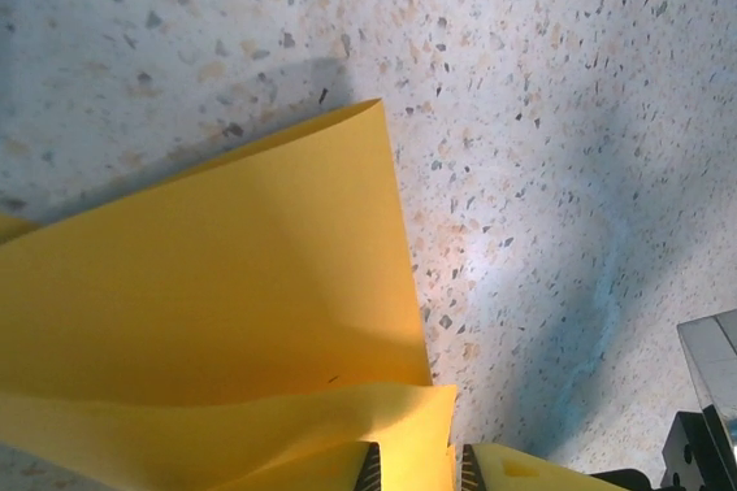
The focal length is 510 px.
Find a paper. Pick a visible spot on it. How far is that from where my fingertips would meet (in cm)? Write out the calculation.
Where the fingertips would meet: at (421, 465), depth ~ 9.3 cm
Paper: at (199, 326), depth ~ 7.9 cm
Forward = object depth - fingertip depth = 7.9 - 9.3 = -1.4 cm
Right of the fingertips ~ -3.5 cm
Down from the fingertips ~ -2.7 cm
Distance = sqrt(forward**2 + right**2 + down**2) = sqrt((-1.4)**2 + (-3.5)**2 + (-2.7)**2) = 4.6 cm
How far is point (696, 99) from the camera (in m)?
0.199
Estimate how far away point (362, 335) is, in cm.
10.5
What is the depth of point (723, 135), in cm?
23.5
